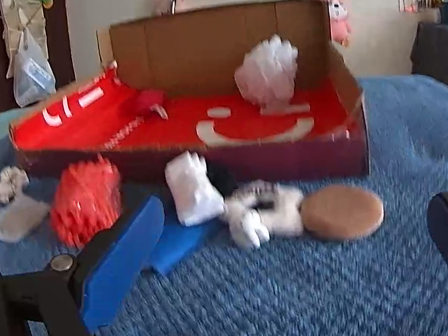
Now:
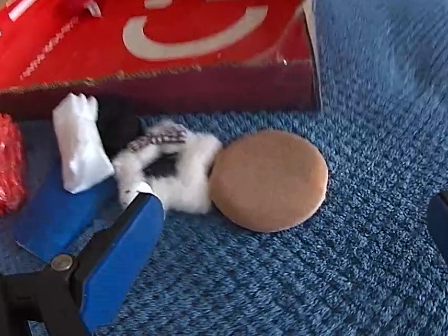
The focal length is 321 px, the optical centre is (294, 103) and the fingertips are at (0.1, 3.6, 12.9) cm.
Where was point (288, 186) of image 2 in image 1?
[357, 214]
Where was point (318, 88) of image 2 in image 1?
[368, 159]
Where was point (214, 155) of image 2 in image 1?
[300, 199]
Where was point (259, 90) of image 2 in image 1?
[327, 160]
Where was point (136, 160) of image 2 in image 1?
[240, 204]
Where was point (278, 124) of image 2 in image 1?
[341, 183]
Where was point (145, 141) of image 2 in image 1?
[246, 191]
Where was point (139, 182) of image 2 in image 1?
[248, 214]
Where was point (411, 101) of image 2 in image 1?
[429, 167]
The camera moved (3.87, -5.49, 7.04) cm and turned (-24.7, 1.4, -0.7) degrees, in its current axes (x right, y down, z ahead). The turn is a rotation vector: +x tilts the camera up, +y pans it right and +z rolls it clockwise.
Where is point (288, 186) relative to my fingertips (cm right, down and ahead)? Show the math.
Same point in image 1: (357, 214)
Lens distortion: small
Corrected for the turn = (357, 214) rotated by (24.7, -1.4, 0.7) degrees = (345, 72)
Disparity in y = 72 - 186 = -114 px
Pixels from centre = 72 - 103 = -31 px
Depth = (focal length · move down - pixels from centre · move ahead) / disparity = (321 · (-5.49) - (-31) · 7.04) / (-114) = (-1762.29 - (-218.24)) / (-114) = -1544.05 / (-114) = 13.5 cm
Right of the camera = (x - centre x) · depth / focal length = (288 - 294) · 13.5 / 321 = -0.3 cm
Down from the camera = (y - centre y) · depth / focal length = (186 - 103) · 13.5 / 321 = 3.5 cm
Offset = (right, down, depth) - fingertips = (-0.3, 3.5, 13.5) - (0.1, 3.6, 12.9) = (-0.4, -0.1, 0.6) cm
Between the fingers? maybe
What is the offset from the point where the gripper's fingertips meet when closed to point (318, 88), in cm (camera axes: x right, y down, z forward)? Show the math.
Same point in image 1: (368, 159)
Lens distortion: small
Corrected for the turn = (368, 159) rotated by (24.7, -1.4, 0.7) degrees = (361, 19)
Disparity in y = 19 - 88 = -69 px
Pixels from centre = 19 - 103 = -84 px
Depth = (focal length · move down - pixels from centre · move ahead) / disparity = (321 · (-5.49) - (-84) · 7.04) / (-69) = (-1762.29 - (-591.36)) / (-69) = -1170.93 / (-69) = 17.0 cm
Right of the camera = (x - centre x) · depth / focal length = (318 - 294) · 17.0 / 321 = 1.3 cm
Down from the camera = (y - centre y) · depth / focal length = (88 - 103) · 17.0 / 321 = -0.8 cm
Offset = (right, down, depth) - fingertips = (1.3, -0.8, 17.0) - (0.1, 3.6, 12.9) = (1.2, -4.4, 4.1) cm
Between the fingers? no
